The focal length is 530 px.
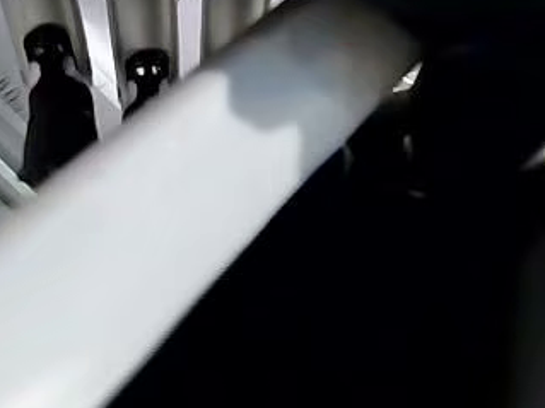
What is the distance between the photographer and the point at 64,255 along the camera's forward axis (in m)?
0.047

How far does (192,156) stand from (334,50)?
2.1 cm

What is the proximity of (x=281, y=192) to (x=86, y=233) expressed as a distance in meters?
0.021

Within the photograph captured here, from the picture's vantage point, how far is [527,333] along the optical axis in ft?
0.217

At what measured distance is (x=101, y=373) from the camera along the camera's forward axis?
48mm

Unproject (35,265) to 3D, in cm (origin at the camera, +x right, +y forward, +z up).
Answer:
(-2.1, 4.6, -0.6)

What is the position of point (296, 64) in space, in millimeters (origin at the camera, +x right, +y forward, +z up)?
(3, 58, 15)

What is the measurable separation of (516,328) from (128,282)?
44 millimetres

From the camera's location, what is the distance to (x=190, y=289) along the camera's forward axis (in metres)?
0.052

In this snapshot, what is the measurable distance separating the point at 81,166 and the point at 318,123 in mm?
26

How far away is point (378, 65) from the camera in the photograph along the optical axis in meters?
0.064

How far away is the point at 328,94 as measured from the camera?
0.196 ft

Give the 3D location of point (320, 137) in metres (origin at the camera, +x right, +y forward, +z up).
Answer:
(0.005, 0.060, 0.007)

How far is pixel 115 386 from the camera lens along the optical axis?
0.158ft

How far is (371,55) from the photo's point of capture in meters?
0.063

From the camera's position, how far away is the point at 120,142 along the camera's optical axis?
0.165ft

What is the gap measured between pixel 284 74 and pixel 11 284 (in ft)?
0.113
